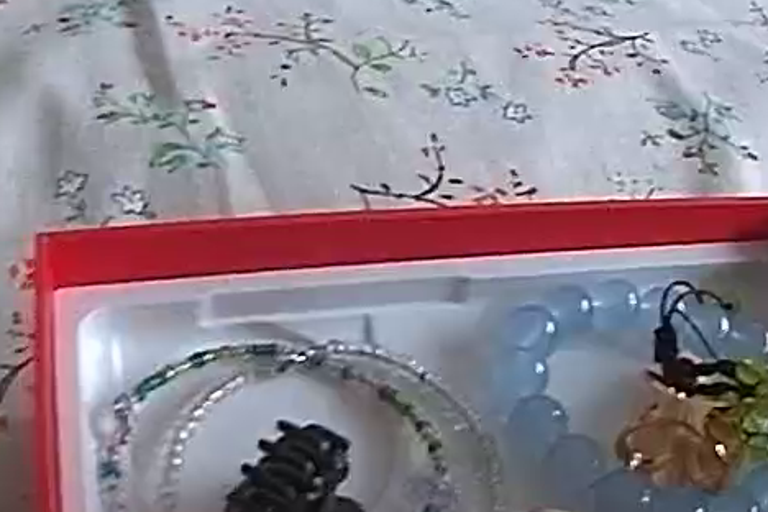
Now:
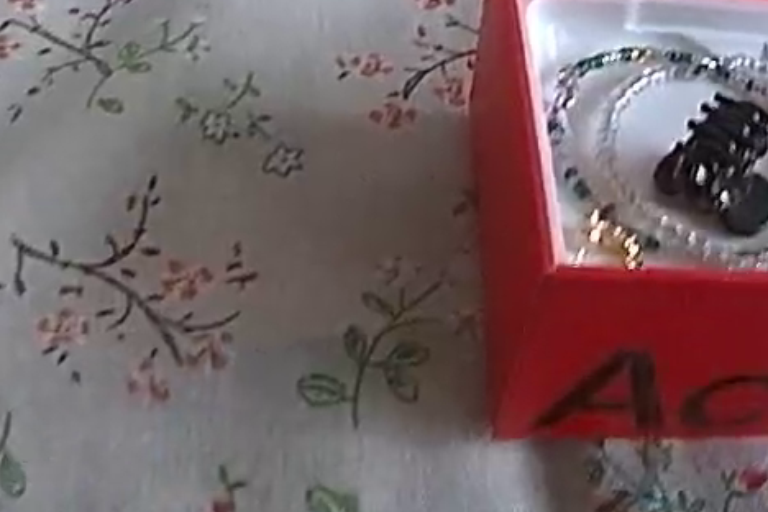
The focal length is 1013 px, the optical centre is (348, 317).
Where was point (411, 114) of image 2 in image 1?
[2, 421]
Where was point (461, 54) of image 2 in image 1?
hidden
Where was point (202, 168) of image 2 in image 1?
out of view
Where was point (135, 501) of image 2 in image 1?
out of view
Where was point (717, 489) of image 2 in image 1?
out of view
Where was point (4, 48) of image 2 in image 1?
out of view
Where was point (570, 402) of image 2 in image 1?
out of view
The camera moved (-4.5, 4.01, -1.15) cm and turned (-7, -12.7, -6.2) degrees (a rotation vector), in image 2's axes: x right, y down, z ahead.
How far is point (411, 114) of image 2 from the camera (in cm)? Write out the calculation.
In image 1: (2, 421)
Lens distortion: too large to triangulate
Depth by eye ≈ 24.8 cm
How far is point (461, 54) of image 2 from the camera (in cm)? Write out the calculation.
In image 1: hidden, so can't triangulate
Depth by eye ≈ 25.9 cm
